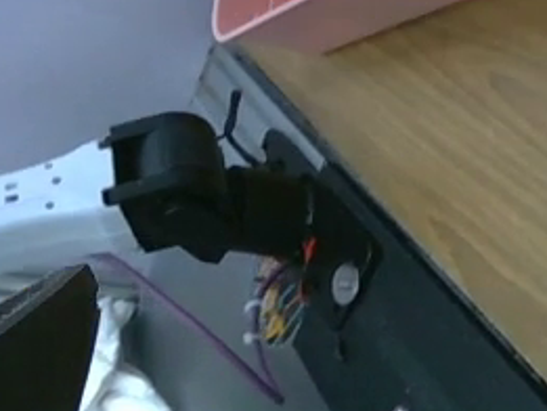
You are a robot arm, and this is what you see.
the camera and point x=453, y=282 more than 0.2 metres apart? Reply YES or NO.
YES
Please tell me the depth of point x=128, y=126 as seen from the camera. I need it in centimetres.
55.6
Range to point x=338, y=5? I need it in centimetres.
50.8
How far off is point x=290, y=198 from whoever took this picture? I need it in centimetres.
59.0
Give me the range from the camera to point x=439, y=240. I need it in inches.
19.1
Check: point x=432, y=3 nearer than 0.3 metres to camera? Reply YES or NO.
NO
